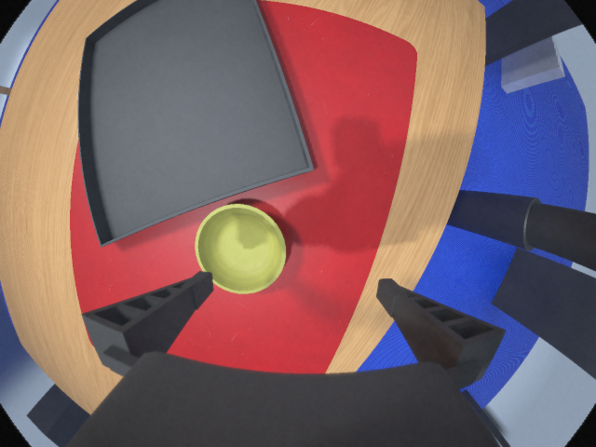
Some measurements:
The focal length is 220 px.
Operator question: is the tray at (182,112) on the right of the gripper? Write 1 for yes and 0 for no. 0
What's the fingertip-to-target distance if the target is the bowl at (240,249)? roughly 8.8 cm
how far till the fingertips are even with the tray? roughly 6.4 cm
